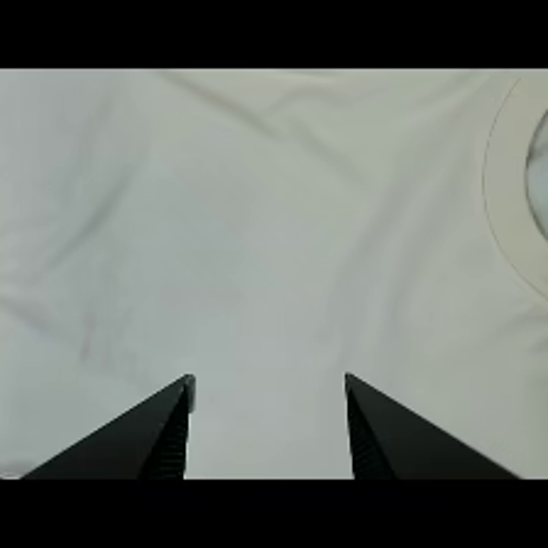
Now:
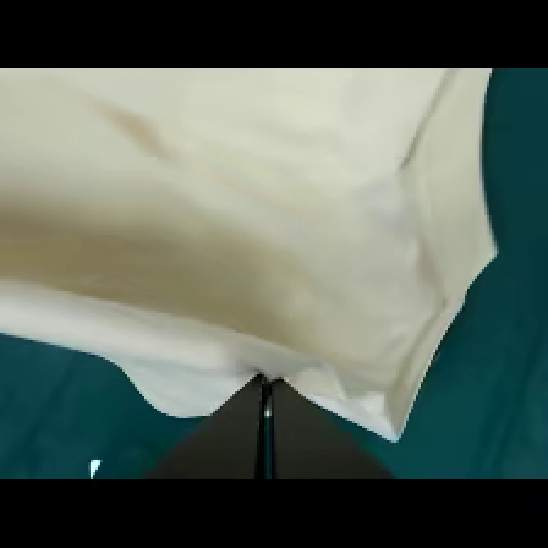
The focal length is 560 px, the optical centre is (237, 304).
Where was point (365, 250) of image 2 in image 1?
out of view
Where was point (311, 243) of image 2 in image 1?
[506, 413]
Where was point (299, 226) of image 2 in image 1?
[495, 396]
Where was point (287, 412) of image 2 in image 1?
on the gripper
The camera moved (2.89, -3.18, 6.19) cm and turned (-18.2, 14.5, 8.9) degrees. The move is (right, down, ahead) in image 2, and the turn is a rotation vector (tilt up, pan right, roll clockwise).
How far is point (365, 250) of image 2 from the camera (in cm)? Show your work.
Match in image 1: out of view, so can't triangulate
Depth ≈ 28.5 cm
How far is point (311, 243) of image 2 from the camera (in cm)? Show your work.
Match in image 1: (506, 413)
Lens distortion: small
Corrected for the turn = (506, 413) rotated by (18.2, -14.5, -8.9) degrees = (346, 203)
Disparity in y = 203 - 243 = -40 px
Pixels from centre = 203 - 304 = -101 px
Depth = (focal length * move down - pixels from centre * move ahead) / disparity = (560 * (-3.18) - (-101) * 6.19) / (-40) = (-1780.8 - (-625.19)) / (-40) = -1155.61 / (-40) = 28.9 cm
